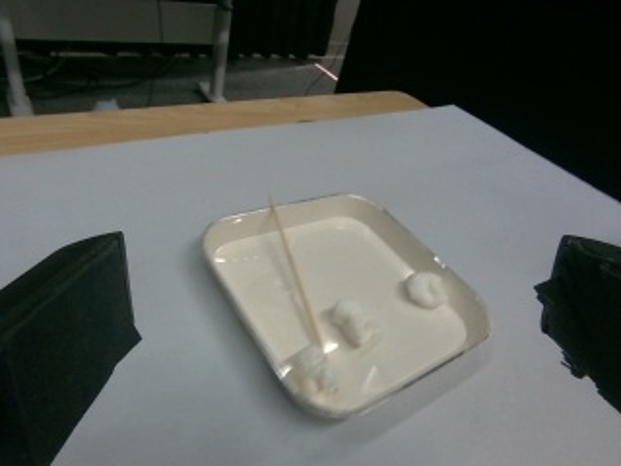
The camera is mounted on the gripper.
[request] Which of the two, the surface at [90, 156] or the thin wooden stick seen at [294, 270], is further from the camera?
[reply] surface at [90, 156]
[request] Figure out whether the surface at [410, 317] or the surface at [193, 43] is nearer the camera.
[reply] surface at [410, 317]
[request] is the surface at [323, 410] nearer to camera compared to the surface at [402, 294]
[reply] Yes
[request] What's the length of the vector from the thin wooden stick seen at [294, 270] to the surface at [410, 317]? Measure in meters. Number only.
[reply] 0.082
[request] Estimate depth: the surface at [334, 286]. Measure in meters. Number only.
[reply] 0.283
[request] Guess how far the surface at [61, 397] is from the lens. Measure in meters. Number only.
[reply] 0.064
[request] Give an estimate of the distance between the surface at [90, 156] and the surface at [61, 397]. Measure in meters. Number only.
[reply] 0.313
